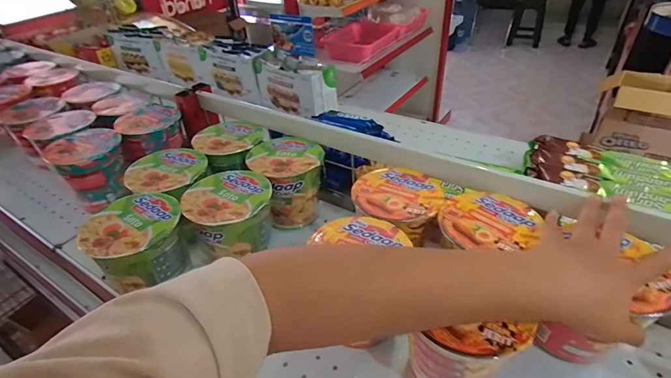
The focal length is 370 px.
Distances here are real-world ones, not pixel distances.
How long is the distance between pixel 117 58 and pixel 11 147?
430 millimetres

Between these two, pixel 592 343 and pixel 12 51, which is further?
pixel 12 51

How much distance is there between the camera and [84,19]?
137.3 centimetres

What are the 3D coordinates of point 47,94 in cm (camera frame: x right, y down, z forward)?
(-57.0, -18.8, 74.0)

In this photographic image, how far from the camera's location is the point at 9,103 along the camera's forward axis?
0.723 metres

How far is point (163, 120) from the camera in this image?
63.3 centimetres

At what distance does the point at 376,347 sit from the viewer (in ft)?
1.338

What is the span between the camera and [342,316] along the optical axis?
0.260 meters

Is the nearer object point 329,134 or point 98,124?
point 329,134

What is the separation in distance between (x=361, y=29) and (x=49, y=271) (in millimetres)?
1867

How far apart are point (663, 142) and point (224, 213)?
6.091 ft

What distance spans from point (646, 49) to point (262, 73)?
6.605 ft

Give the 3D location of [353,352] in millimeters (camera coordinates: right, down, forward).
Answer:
(19, 177, 405)

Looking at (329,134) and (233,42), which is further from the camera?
(233,42)

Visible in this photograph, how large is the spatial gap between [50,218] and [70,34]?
918 millimetres

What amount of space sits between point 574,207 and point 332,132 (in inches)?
12.59

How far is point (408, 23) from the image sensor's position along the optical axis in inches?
82.96

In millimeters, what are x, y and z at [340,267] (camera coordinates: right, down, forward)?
(3, 54, 259)

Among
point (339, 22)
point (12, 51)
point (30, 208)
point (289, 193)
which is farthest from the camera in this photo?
point (339, 22)

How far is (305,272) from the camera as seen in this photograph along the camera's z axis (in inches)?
9.97

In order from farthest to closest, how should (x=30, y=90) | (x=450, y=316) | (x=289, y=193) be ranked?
1. (x=30, y=90)
2. (x=289, y=193)
3. (x=450, y=316)

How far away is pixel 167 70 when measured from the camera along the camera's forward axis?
0.934 meters

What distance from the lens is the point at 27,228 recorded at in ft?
2.007
